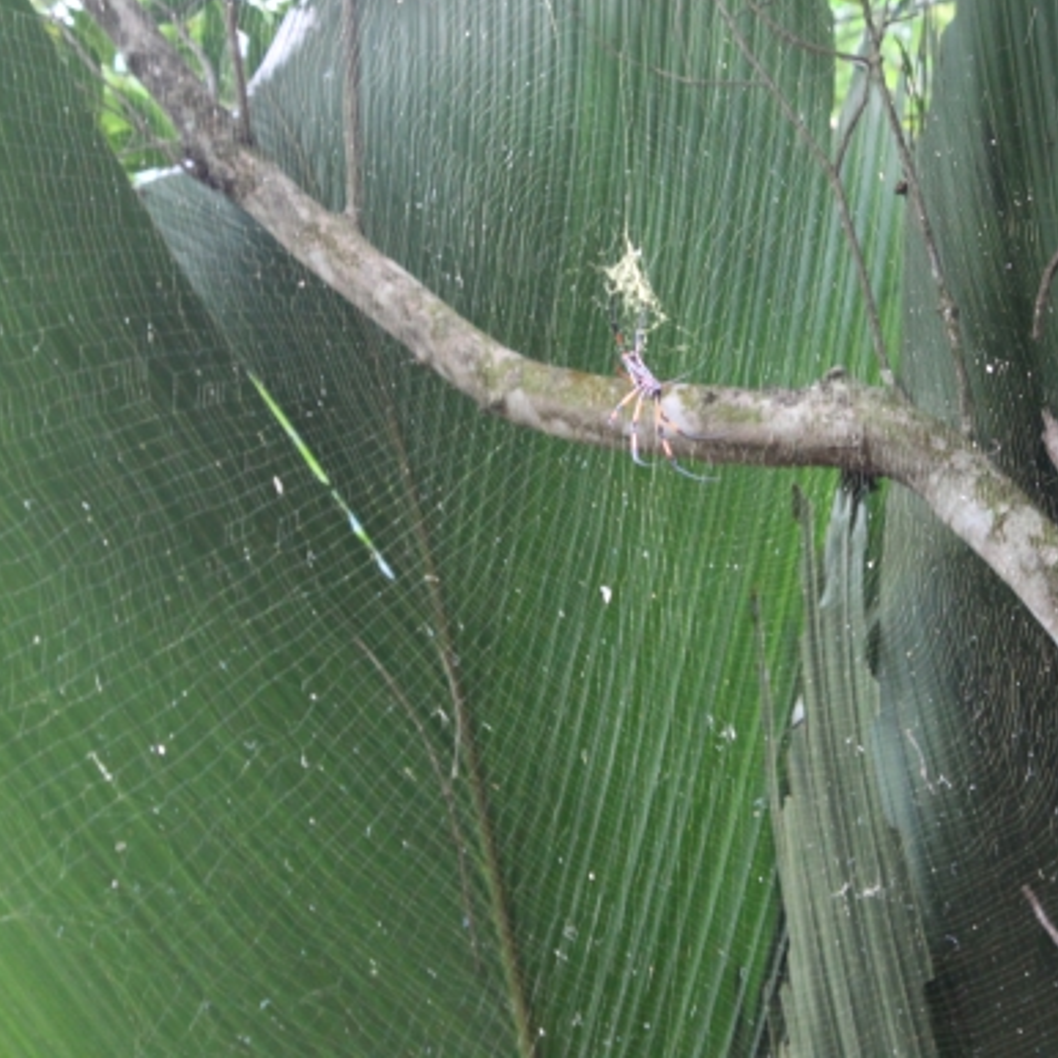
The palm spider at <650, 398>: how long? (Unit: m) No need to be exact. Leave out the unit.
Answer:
0.1
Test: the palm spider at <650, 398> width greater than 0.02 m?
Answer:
Yep
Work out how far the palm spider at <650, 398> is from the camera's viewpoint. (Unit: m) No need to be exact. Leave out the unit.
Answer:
1.5
